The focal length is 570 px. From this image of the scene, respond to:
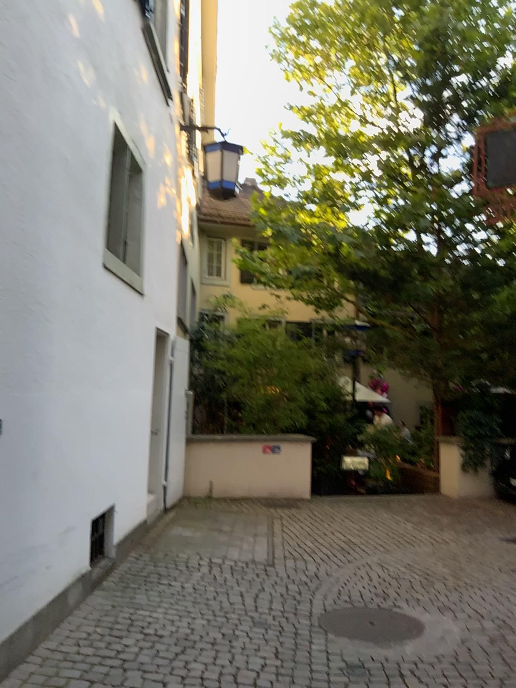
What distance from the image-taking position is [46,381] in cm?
311

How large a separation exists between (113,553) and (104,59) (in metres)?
3.64

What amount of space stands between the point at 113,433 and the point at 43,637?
5.09ft

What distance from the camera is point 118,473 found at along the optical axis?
4.59 meters

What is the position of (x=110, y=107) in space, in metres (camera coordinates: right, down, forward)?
(-1.07, -1.67, 4.20)

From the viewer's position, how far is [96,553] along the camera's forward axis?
160 inches

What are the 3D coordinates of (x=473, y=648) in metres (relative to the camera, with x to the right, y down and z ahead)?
(1.39, 2.00, 3.69)

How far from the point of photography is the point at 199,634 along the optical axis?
3623 millimetres

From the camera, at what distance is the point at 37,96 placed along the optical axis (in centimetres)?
287

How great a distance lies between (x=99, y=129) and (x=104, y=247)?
0.81m

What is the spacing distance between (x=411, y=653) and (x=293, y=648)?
0.74 meters

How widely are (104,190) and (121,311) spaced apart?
39.0 inches

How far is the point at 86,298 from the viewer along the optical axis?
3.75 metres

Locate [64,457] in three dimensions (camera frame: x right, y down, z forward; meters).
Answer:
(-1.14, 0.72, 3.42)

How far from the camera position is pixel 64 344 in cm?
337

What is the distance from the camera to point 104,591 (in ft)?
13.2

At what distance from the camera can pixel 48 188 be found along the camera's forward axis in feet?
10.00
